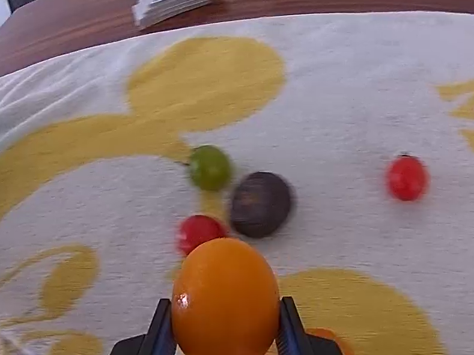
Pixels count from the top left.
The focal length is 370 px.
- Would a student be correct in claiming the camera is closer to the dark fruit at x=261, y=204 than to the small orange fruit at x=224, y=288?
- no
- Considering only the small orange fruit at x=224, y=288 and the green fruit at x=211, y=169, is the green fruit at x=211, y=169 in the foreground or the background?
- the background
